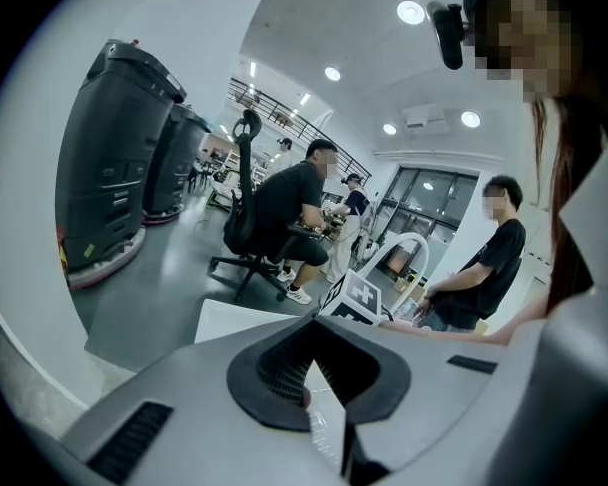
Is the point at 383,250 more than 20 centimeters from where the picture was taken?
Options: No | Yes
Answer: Yes
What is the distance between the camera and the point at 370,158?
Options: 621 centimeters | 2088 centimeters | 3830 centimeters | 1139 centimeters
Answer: 621 centimeters
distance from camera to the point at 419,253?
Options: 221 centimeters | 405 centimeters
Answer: 405 centimeters
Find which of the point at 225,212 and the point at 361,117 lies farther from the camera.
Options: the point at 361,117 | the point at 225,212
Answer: the point at 361,117
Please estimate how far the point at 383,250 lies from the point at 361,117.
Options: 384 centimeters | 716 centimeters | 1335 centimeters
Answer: 716 centimeters
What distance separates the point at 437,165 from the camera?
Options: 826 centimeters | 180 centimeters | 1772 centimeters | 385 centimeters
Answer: 385 centimeters
